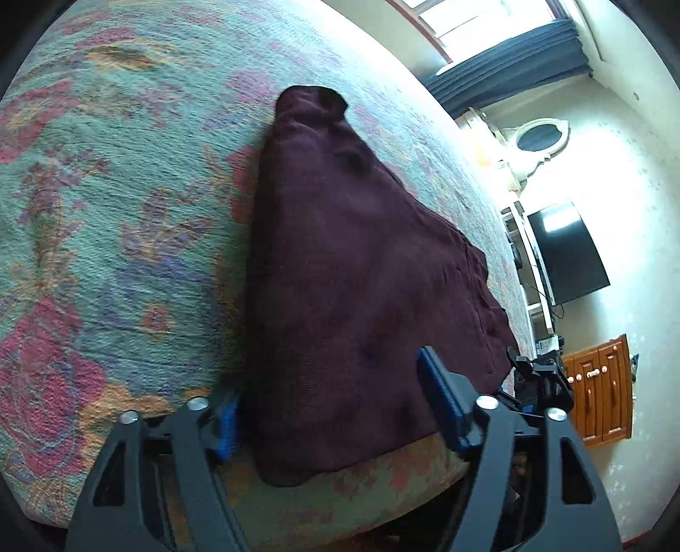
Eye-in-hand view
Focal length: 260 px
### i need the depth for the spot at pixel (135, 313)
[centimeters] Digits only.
6.9

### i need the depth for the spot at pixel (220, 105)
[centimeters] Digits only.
12.0

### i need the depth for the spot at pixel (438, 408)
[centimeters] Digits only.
8.4

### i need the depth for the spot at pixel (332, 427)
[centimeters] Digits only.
7.5

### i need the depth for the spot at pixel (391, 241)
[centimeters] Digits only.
15.5

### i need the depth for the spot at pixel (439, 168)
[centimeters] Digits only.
44.0

